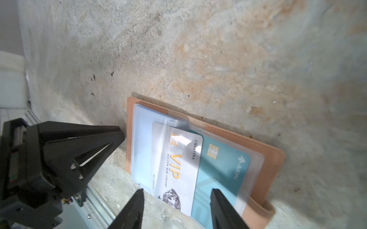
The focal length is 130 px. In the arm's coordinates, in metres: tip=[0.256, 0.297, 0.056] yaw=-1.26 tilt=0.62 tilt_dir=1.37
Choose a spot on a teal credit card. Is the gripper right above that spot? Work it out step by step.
Teal credit card: at (222, 164)
Where the gripper would land: (197, 172)
Gap right in the picture ≈ 0.022 m
Gap up in the picture ≈ 0.013 m
Picture right, in the arm's axes = (cos(yaw), sin(yaw)) = (cos(-1.26), sin(-1.26)) = (0.306, -0.952)
Picture up, in the arm's axes = (-sin(yaw), cos(yaw)) = (0.952, 0.306)
Move = gap right × picture right + gap up × picture up = 0.022 × (0.306, -0.952) + 0.013 × (0.952, 0.306) = (0.019, -0.017) m
New position = tip + move = (0.256, 0.297) + (0.019, -0.017) = (0.275, 0.280) m
Length of the move = √(0.019² + (-0.017)²) = 0.025 m
Lined up (within 0.02 m)? 0.025 ≥ 0.02, so no
